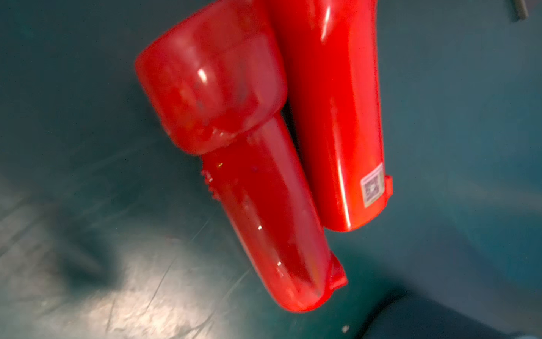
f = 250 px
(1) How much farther from the viewer is the surface at x=327, y=187 than the surface at x=133, y=47? Tell me briefly.
Solution: 2.3cm behind.
(2) What's the range from the camera to the all-red flashlight located at x=247, y=157? Tell me briefly.
Solution: Approximately 8.9cm.
(3) How far from the camera would you say the surface at x=235, y=85 is? Tell me briefly.
Solution: 7.8cm or so.
(4) Need depth of the surface at x=391, y=282 from the camera. Tell me briefly.
Solution: 19.7cm, roughly.
(5) Find the distance between the surface at x=66, y=103 and the camera. Tell me briefly.
Solution: About 8.6cm.
(6) How far from the surface at x=327, y=187 is the all-red flashlight located at x=247, y=157? Tell me briefly.
Solution: Just about 4.6cm.
